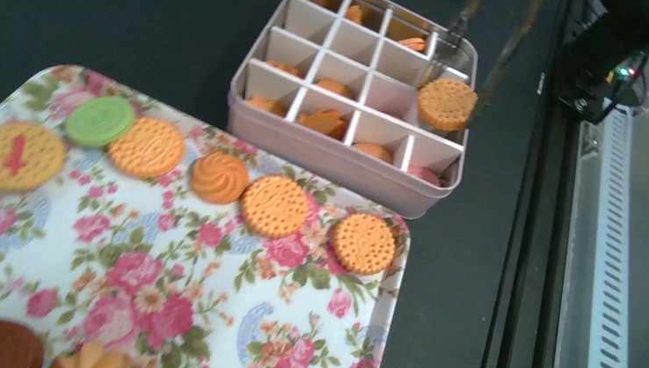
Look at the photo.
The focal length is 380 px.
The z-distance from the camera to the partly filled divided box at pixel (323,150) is 27.7 centimetres.
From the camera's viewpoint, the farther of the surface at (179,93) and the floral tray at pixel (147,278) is the surface at (179,93).
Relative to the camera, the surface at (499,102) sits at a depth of 42.4 centimetres.
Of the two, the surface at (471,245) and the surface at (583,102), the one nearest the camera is the surface at (471,245).
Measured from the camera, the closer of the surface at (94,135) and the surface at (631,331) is the surface at (94,135).
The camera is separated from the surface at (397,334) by 27.4 centimetres.
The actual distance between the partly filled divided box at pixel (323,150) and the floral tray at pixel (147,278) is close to 14.2 centimetres.
